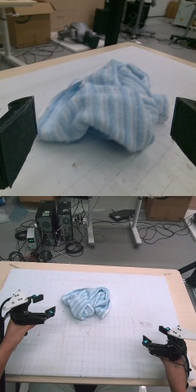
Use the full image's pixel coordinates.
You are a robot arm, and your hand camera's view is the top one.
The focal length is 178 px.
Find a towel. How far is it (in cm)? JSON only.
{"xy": [109, 106], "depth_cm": 21.5}
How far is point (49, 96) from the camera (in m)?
0.326
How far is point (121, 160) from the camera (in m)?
0.221
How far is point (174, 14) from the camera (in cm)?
433.8
